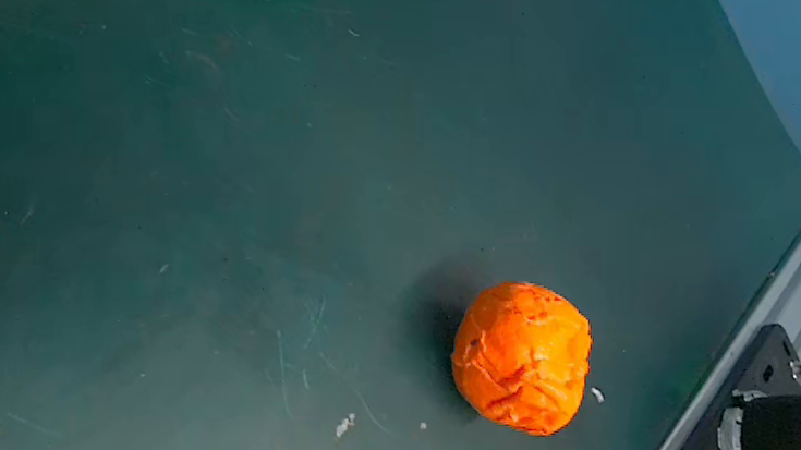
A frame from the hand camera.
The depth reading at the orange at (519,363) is 30.3cm.
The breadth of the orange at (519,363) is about 5.6cm.
